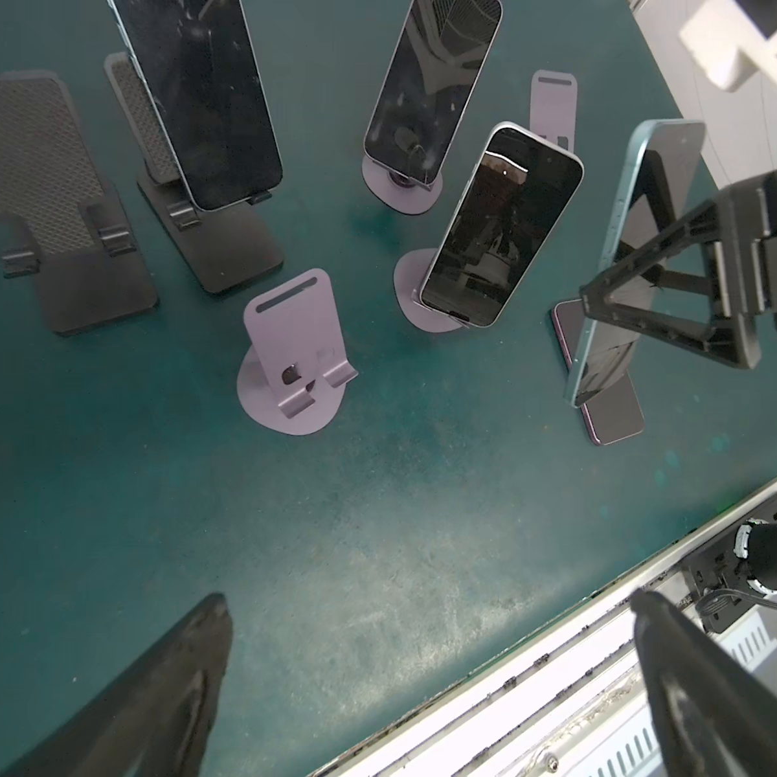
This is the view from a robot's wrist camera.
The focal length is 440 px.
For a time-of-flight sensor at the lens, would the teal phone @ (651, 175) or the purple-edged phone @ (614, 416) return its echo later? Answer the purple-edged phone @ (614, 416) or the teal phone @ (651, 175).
The purple-edged phone.

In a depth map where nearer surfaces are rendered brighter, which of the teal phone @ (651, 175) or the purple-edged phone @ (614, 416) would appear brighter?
The teal phone.

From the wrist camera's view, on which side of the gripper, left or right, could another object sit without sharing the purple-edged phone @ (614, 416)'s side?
Left.

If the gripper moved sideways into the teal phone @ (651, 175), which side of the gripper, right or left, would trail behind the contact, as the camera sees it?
Left.

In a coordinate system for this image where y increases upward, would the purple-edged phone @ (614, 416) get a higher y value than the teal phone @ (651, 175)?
No.

